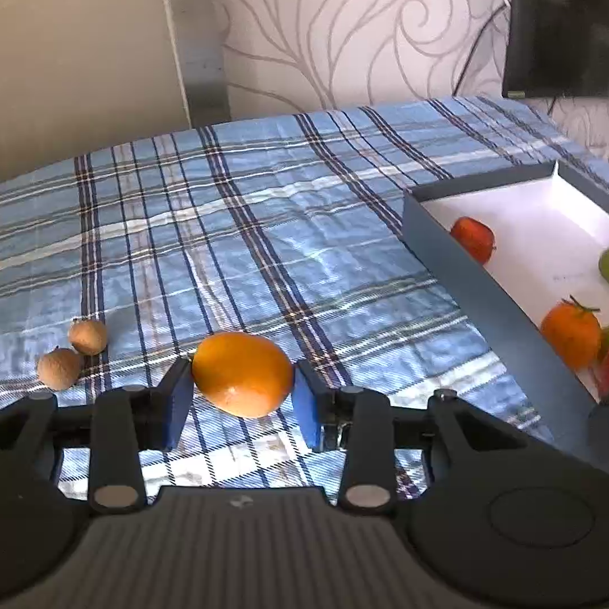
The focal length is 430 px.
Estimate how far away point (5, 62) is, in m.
0.406
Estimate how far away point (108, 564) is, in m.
0.045
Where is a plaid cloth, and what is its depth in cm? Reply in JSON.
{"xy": [267, 227], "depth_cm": 32.6}
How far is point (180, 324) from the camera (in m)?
0.262
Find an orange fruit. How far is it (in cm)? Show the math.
Pixel: (242, 374)
Endpoints: (196, 350), (286, 395)
Span in the image = sqrt((286 - 196)^2 + (395 - 350)^2) = 101 px
True span ≈ 3.4 cm
Depth = focal length * true span / span in the image = 430 * 3.4 / 101 = 14.5 cm
